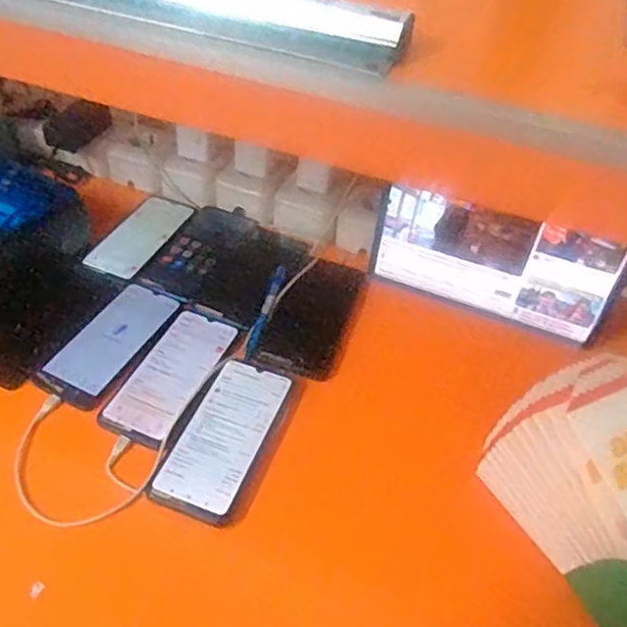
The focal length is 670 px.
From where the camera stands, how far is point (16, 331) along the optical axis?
0.681m

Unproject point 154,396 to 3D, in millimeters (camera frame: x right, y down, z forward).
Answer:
(-154, 80, 638)

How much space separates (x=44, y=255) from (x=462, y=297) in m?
0.463

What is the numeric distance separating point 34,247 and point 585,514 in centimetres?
59.7

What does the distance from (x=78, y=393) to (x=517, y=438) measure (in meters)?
0.397

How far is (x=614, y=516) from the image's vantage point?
456 mm

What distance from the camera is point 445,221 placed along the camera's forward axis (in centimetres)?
69.8

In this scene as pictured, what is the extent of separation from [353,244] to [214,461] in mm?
342

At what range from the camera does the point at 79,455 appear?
59.5 centimetres

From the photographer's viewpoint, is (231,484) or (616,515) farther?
(231,484)

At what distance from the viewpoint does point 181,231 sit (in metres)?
0.823

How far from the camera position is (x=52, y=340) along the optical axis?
67.7 centimetres

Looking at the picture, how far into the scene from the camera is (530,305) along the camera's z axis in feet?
2.346

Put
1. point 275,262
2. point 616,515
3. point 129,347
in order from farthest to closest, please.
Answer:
point 275,262, point 129,347, point 616,515

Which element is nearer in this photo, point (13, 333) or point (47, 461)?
point (47, 461)

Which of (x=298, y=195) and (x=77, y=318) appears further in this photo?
(x=298, y=195)

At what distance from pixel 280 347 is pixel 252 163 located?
273 millimetres

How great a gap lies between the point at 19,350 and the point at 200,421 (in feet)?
0.705

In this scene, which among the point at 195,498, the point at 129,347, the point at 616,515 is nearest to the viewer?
the point at 616,515

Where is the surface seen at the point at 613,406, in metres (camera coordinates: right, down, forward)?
(0.201, 0.063, 0.468)

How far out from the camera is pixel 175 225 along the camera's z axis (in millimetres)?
833

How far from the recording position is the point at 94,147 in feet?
2.878

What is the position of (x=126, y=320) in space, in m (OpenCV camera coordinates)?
(-0.201, 0.007, 0.706)
